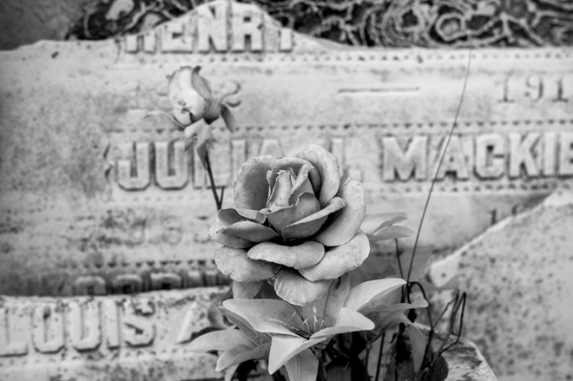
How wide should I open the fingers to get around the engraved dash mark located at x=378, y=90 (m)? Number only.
0.006
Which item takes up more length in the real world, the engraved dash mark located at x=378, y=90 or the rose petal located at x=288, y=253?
engraved dash mark
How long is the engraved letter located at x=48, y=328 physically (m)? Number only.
0.042
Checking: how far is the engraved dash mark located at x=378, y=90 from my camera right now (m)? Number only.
0.850
